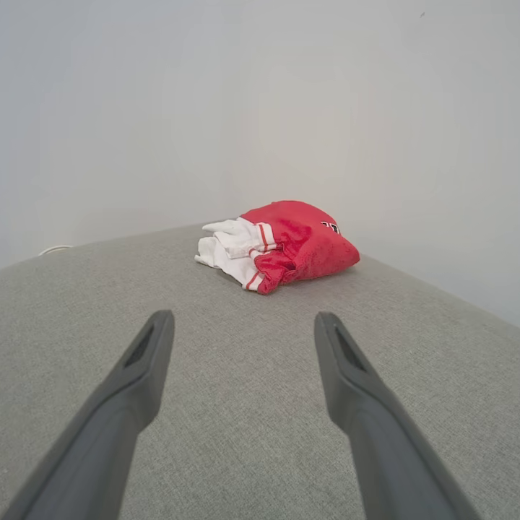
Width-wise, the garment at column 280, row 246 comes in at 16 cm.
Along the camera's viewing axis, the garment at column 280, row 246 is 42 cm out.
